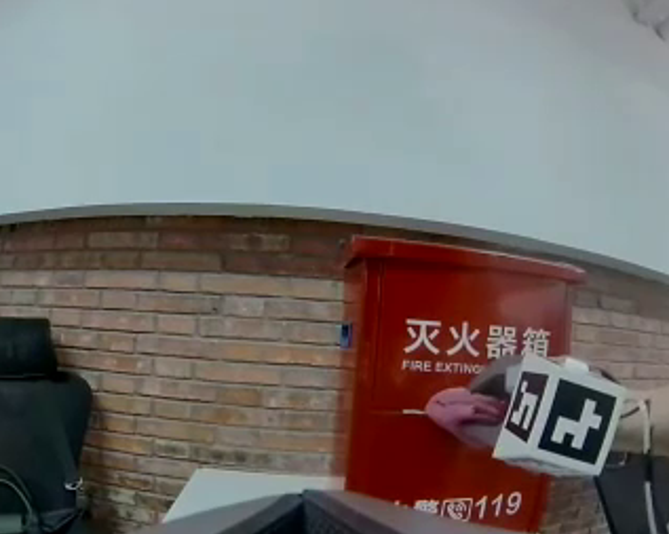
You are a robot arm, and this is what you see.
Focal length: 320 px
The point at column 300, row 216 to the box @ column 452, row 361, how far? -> 0.51 m
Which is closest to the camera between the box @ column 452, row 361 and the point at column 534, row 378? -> The point at column 534, row 378
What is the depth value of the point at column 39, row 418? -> 0.55 m
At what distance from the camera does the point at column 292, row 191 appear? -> 0.74 m
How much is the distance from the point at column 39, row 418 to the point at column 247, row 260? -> 0.71 m
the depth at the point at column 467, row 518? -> 0.36 m
